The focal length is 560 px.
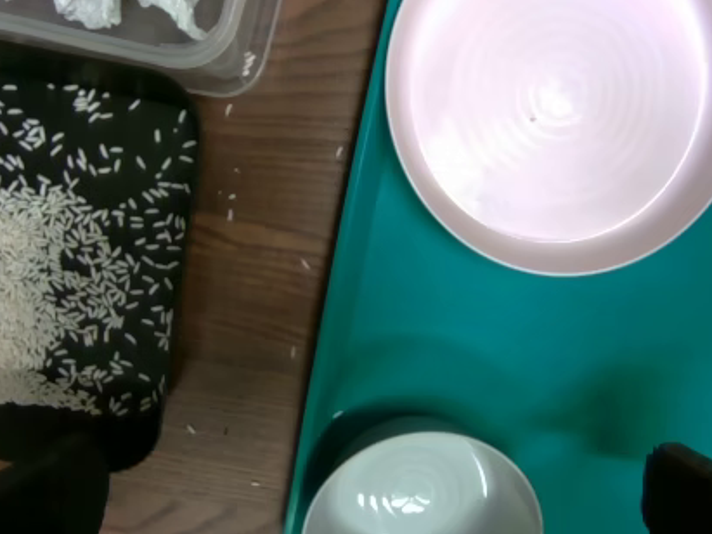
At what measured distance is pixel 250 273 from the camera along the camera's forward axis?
0.299 m

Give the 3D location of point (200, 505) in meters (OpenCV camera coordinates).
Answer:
(-0.087, 0.133, 0.317)

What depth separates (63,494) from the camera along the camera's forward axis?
84mm

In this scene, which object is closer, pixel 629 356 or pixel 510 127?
pixel 510 127

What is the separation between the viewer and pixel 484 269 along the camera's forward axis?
0.990ft

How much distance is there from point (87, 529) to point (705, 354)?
0.331m

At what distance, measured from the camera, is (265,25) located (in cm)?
27.9

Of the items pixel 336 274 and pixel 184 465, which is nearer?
pixel 336 274

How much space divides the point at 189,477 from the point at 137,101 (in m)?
0.201

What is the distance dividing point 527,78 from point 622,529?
26.9 centimetres

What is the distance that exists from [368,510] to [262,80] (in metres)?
0.240

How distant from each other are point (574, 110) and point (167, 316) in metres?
0.238

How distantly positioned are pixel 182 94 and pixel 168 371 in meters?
0.142

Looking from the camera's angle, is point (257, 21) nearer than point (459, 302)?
Yes

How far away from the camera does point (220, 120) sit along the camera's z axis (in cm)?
28.6

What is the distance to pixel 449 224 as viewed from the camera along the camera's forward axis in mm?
281

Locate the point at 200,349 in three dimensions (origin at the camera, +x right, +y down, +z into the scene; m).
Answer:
(-0.083, 0.044, 0.304)

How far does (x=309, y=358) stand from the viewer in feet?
1.008

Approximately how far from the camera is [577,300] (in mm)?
307

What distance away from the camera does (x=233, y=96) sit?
0.285 m

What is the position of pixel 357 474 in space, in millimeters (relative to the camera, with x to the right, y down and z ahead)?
(1, 115, 312)
